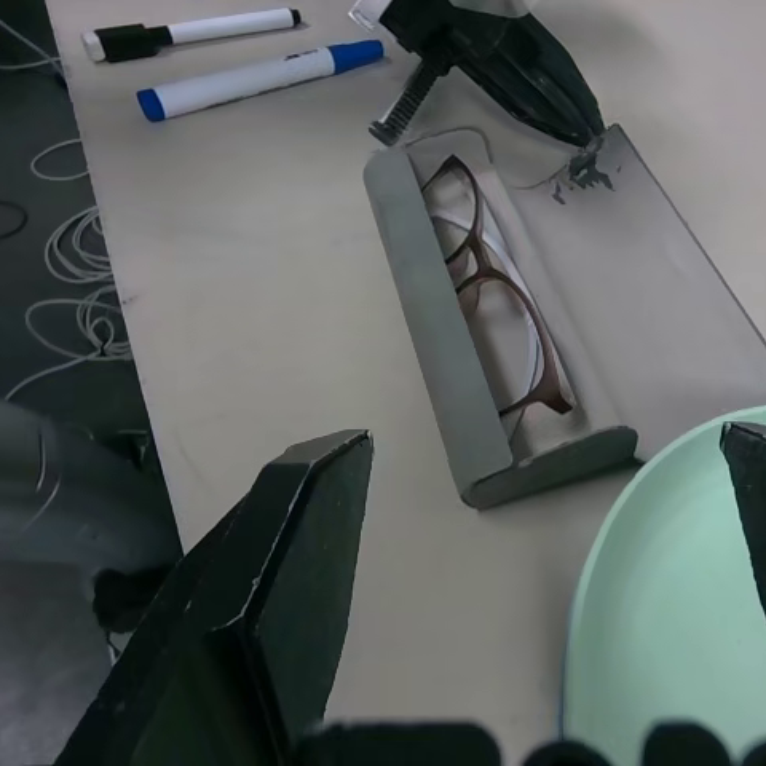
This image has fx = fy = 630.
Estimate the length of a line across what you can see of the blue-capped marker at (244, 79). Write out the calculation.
Real size ~ 13.6 cm
Edges: (141, 107), (382, 44)
Apparent size = sqrt((382 - 141)**2 + (107 - 44)**2) = 249 px
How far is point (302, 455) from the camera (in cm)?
8.7
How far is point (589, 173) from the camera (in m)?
0.323
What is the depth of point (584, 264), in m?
0.290
